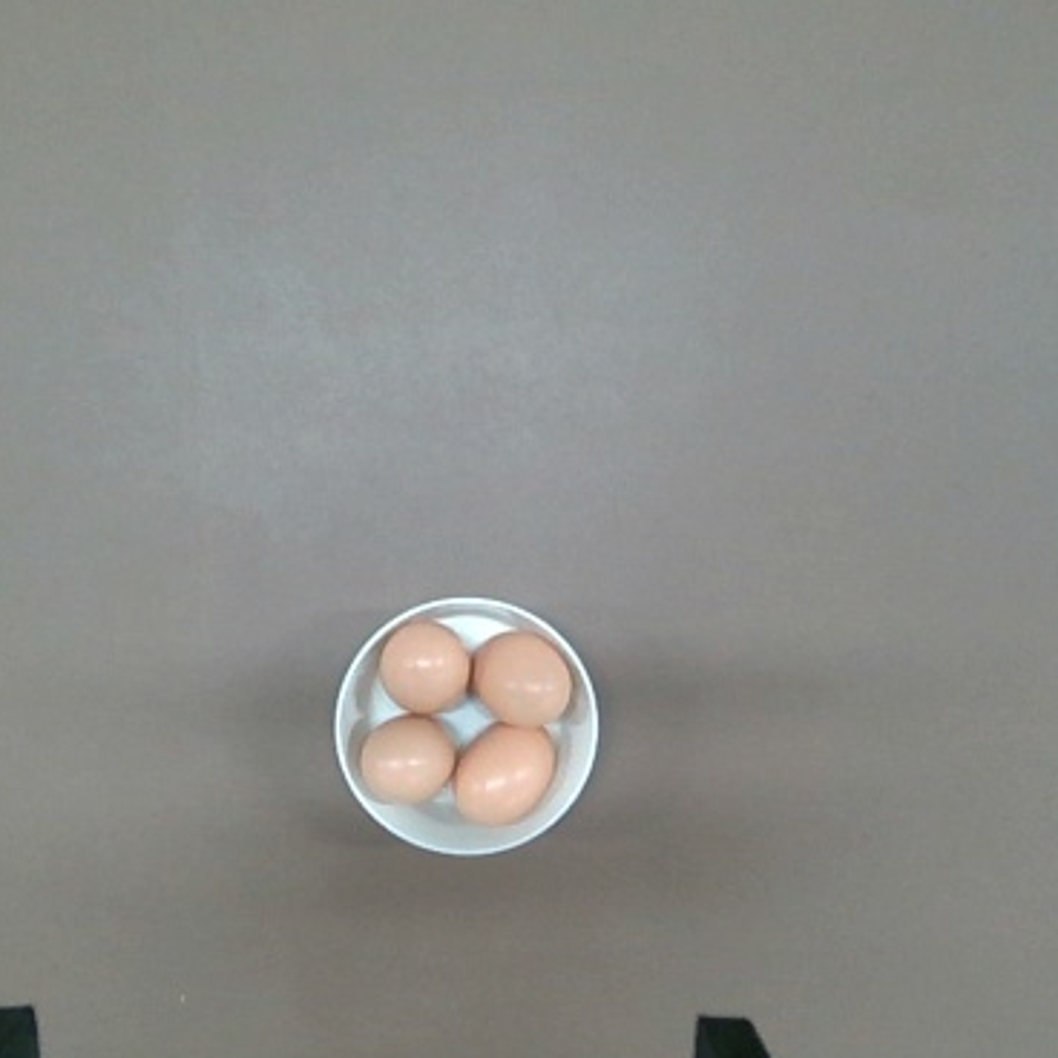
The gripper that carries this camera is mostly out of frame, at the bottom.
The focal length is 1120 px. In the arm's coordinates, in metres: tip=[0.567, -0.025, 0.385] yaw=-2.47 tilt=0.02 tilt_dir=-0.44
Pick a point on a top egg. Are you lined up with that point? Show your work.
Top egg: at (421, 659)
Where the gripper would land: (425, 694)
Gap right in the image ≈ -0.002 m
Gap up in the image ≈ 0.015 m
Image right, in the arm's axes = (cos(yaw), sin(yaw)) = (cos(-2.47), sin(-2.47)) = (-0.783, -0.622)
Image up, in the arm's axes = (-sin(yaw), cos(yaw)) = (0.622, -0.783)
Move = gap right · image right + gap up · image up = -0.002 · (-0.783, -0.622) + 0.015 · (0.622, -0.783) = (0.011, -0.011) m
Target = tip + move = (0.567, -0.025) + (0.011, -0.011) = (0.578, -0.036) m
Distance to move = √(0.011² + (-0.011)²) = 0.016 m
Lined up (within 0.02 m)? 0.016 < 0.02, so yes
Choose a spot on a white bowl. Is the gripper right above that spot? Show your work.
White bowl: at (432, 829)
Where the gripper would land: (425, 694)
Gap right in the image ≈ 0.002 m
Gap up in the image ≈ -0.067 m
Image right, in the arm's axes = (cos(yaw), sin(yaw)) = (cos(-2.47), sin(-2.47)) = (-0.783, -0.622)
Image up, in the arm's axes = (-sin(yaw), cos(yaw)) = (0.622, -0.783)
Move = gap right · image right + gap up · image up = 0.002 · (-0.783, -0.622) + (-0.067) · (0.622, -0.783) = (-0.043, 0.051) m
Target = tip + move = (0.567, -0.025) + (-0.043, 0.051) = (0.524, 0.026) m
Distance to move = √((-0.043)² + 0.051²) = 0.067 m
Lined up (within 0.02 m)? 0.067 ≥ 0.02, so no
